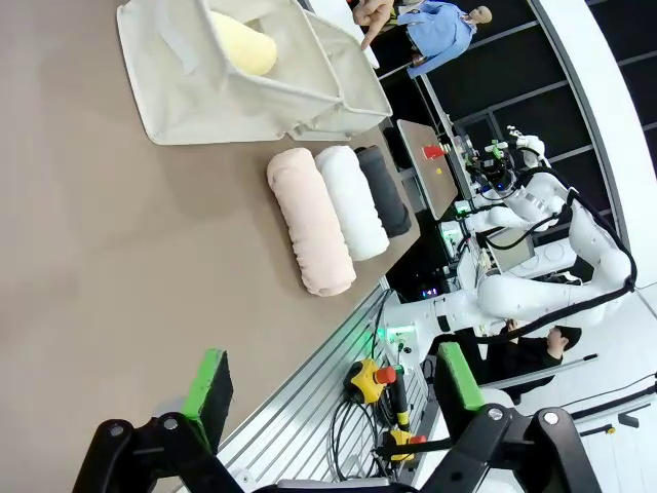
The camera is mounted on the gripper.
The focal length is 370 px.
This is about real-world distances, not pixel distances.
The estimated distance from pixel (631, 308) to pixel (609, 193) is 1.3 metres.
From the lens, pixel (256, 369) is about 0.4 metres away.
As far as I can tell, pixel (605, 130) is 3.1 metres from the camera.
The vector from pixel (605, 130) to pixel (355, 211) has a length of 4.1 metres.
